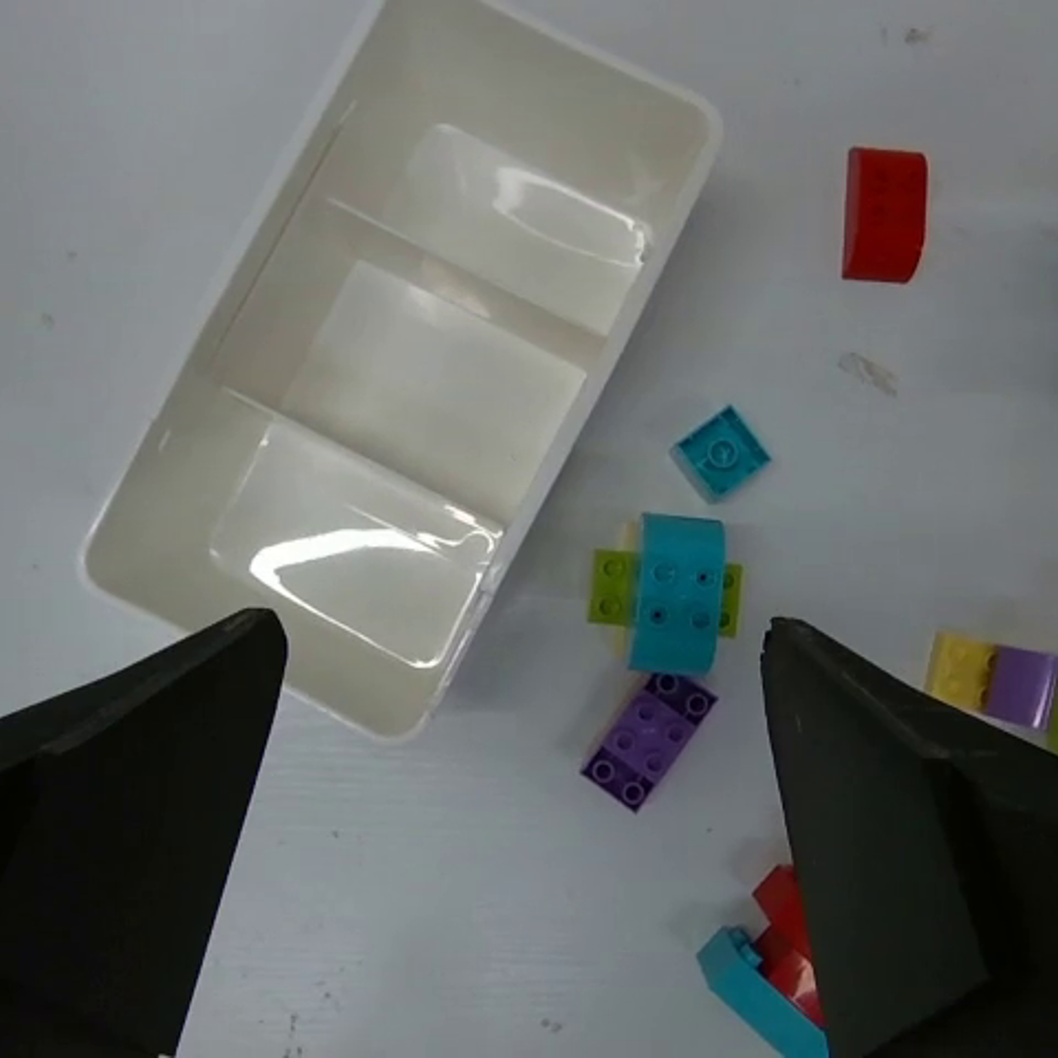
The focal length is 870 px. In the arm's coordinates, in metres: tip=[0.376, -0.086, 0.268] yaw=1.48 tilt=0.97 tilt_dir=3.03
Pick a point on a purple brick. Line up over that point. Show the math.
Purple brick: at (1023, 677)
Where the gripper would land: (518, 622)
Error right in the picture ≈ 0.215 m
Error up in the picture ≈ -0.022 m
Picture right, in the arm's axes = (cos(yaw), sin(yaw)) = (cos(1.48), sin(1.48)) = (0.091, 0.996)
Picture up, in the arm's axes = (-sin(yaw), cos(yaw)) = (-0.996, 0.091)
Move = error right × picture right + error up × picture up = 0.215 × (0.091, 0.996) + (-0.022) × (-0.996, 0.091) = (0.041, 0.212) m
Goal = tip + move = (0.376, -0.086) + (0.041, 0.212) = (0.417, 0.126) m
Length of the move = √(0.041² + 0.212²) = 0.216 m
Lined up before moving (within 0.02 m)? 0.216 ≥ 0.02, so no
